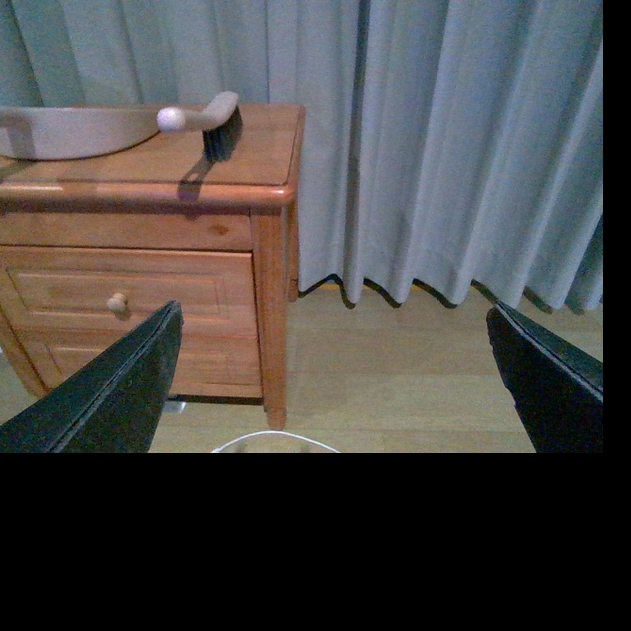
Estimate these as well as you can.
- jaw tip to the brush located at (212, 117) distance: 15 inches
